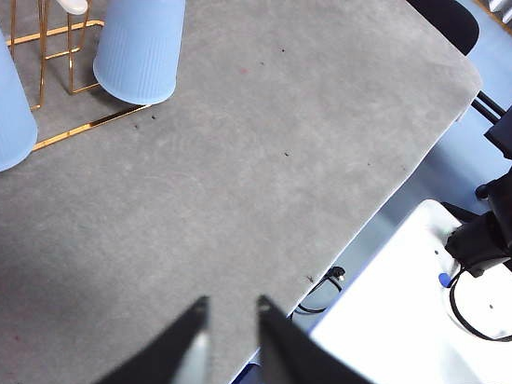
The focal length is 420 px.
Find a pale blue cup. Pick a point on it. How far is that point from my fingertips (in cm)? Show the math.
Where the fingertips would meet: at (232, 309), depth ≈ 13.3 cm
Pale blue cup: at (136, 61), depth ≈ 38.3 cm
Forward = object depth − fingertip depth = 38.3 − 13.3 = 25.0 cm
Right of the fingertips ≈ -8.7 cm
Down from the fingertips ≈ -17.4 cm
Straight-line distance = √(forward² + right² + down²) = √(25.0² + (-8.7)² + (-17.4)²) = 31.7 cm
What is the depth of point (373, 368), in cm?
42.7
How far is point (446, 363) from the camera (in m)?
0.46
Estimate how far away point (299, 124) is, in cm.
55.0
